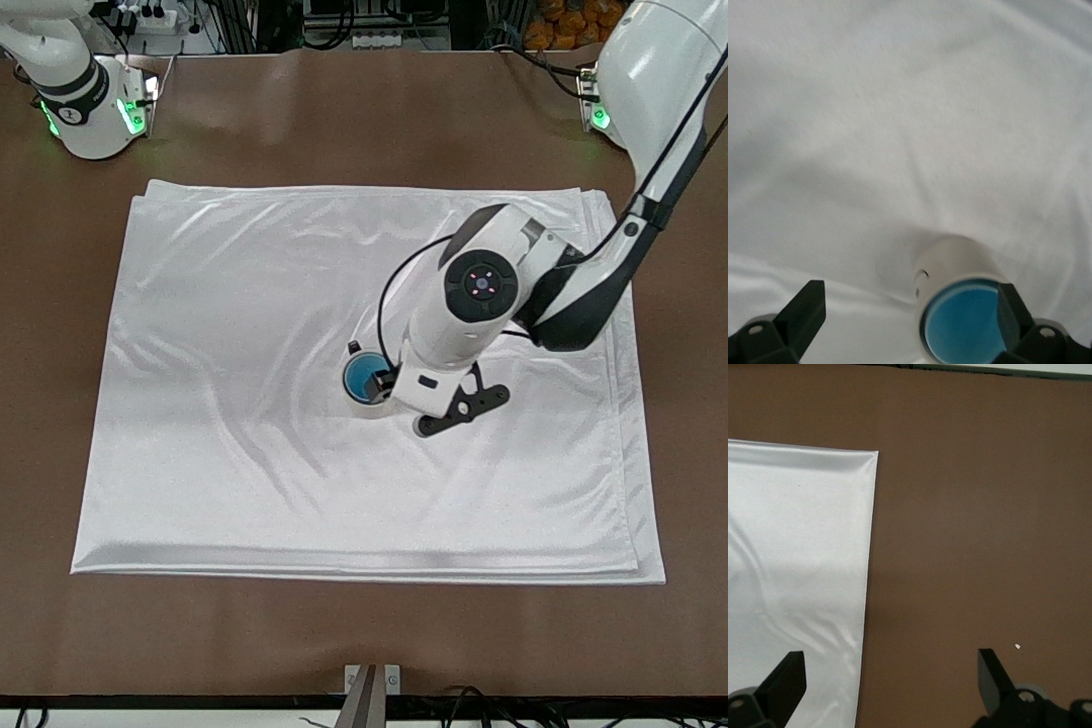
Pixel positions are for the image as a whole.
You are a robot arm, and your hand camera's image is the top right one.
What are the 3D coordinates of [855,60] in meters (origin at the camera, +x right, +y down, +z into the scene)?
(-0.048, -0.105, 0.260)

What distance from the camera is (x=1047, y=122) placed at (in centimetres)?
28.1

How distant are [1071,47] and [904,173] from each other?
0.652 ft

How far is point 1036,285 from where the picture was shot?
319mm

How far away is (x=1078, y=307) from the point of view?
32.9cm

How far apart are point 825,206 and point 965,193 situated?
137 mm

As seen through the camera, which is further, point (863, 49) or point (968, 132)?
point (968, 132)

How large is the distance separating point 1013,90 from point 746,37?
0.236m

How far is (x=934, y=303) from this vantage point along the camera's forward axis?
0.216 meters

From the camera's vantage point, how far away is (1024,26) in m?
0.261

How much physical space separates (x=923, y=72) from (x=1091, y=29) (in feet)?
0.537

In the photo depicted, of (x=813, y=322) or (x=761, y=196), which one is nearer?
(x=813, y=322)

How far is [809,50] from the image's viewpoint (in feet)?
0.841

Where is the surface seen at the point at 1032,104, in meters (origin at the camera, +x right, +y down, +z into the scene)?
(0.118, -0.075, 0.276)

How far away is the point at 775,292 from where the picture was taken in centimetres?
30.1

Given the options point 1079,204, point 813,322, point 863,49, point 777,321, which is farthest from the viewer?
point 1079,204

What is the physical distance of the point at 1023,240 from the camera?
306 millimetres
